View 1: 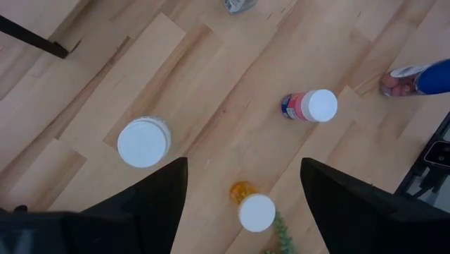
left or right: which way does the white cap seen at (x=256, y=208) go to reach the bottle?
right
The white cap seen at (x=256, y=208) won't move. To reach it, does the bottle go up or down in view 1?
down
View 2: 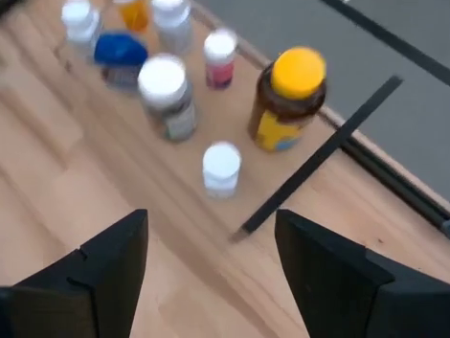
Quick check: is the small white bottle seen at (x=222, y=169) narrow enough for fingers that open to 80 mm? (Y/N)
Y.
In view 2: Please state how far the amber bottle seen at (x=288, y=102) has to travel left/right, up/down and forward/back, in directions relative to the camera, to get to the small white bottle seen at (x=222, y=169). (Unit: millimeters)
64 to the left, 68 down and 15 forward
